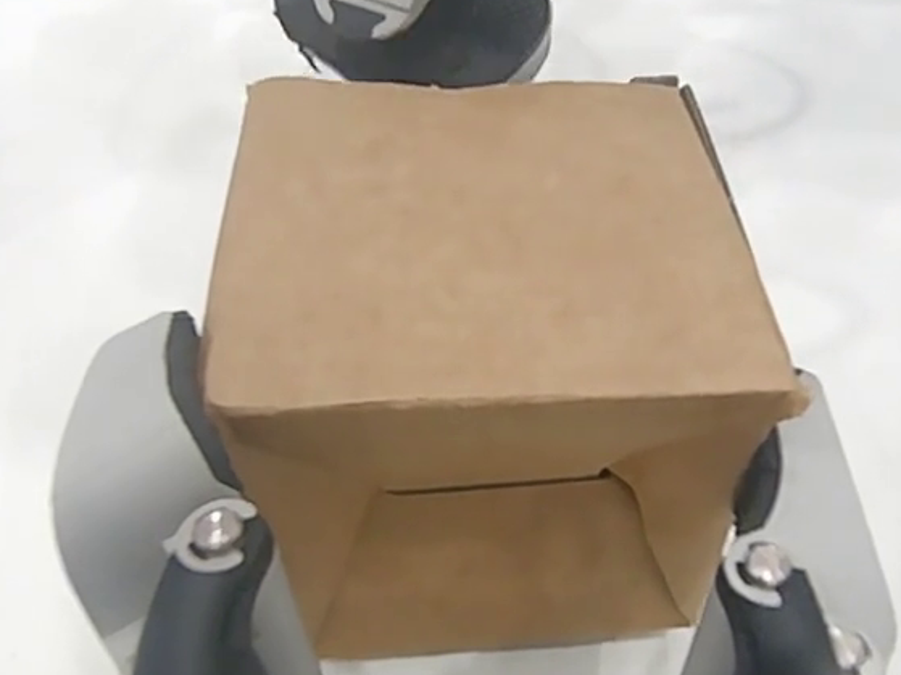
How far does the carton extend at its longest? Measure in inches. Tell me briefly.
About 4.1 inches.
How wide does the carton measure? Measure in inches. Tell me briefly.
The carton: about 2.9 inches.
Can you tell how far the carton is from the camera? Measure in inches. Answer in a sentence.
I'd say 4.4 inches.
